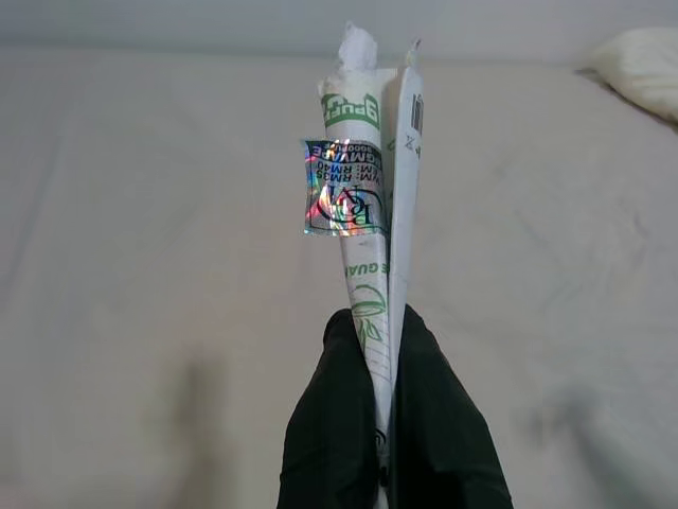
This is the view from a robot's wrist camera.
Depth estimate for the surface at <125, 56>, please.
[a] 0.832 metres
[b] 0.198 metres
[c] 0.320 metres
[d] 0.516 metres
a
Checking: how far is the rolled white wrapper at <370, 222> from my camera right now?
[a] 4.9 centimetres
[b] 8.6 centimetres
b
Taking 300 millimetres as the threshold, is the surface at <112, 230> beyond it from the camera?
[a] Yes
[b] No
a
